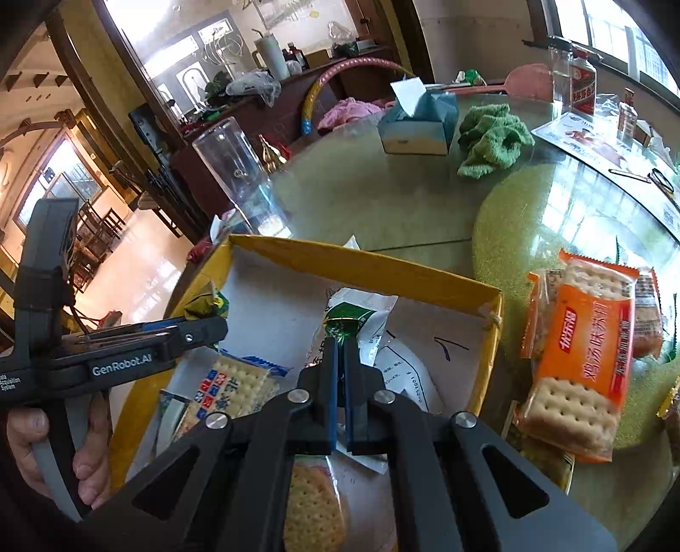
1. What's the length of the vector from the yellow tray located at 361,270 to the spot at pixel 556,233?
191 mm
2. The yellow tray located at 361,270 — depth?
174 mm
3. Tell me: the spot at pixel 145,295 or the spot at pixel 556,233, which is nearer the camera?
the spot at pixel 556,233
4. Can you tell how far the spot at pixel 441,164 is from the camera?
270 mm
